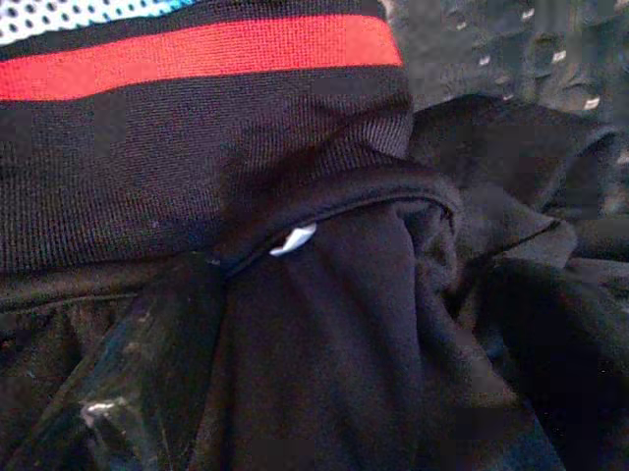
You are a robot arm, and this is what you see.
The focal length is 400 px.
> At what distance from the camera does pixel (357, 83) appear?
114 millimeters
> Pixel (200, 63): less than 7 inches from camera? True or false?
true
